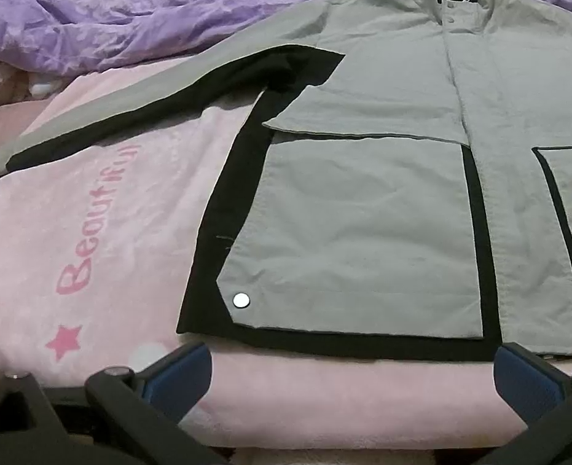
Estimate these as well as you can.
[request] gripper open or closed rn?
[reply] Open
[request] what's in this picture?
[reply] A grey and black jacket is spread out on a pink printed bed cover, with purple bedding behind it and two gripper fingers at the bottom edge.
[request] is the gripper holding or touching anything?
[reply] No, nothing between the fingers
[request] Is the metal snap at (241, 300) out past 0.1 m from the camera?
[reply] Yep.
